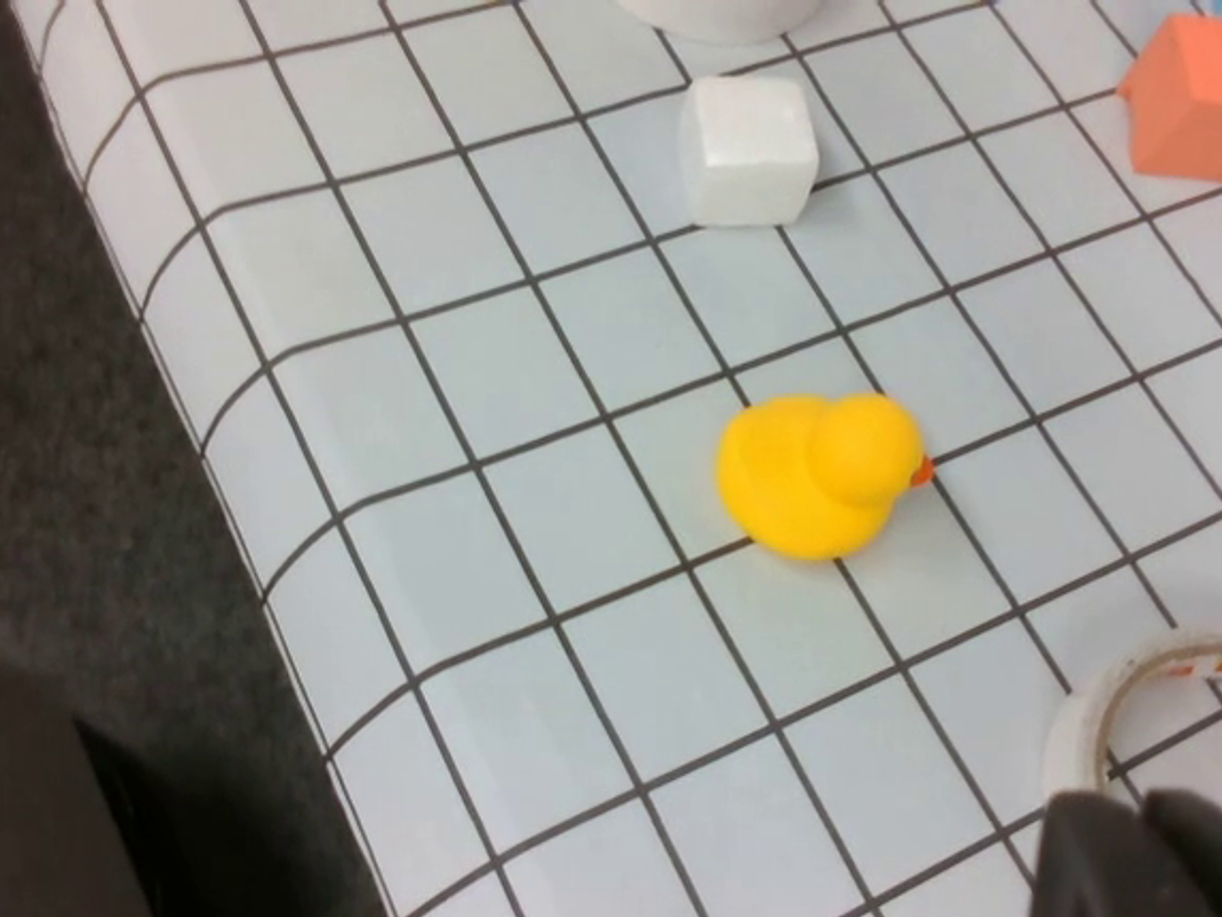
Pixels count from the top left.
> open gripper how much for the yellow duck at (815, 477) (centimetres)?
Approximately 5.6 centimetres.
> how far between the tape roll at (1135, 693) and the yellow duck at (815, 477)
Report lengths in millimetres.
That's roughly 108 millimetres.
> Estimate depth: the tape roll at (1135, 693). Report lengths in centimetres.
Around 35.8 centimetres.
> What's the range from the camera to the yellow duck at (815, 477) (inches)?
13.7 inches or so.
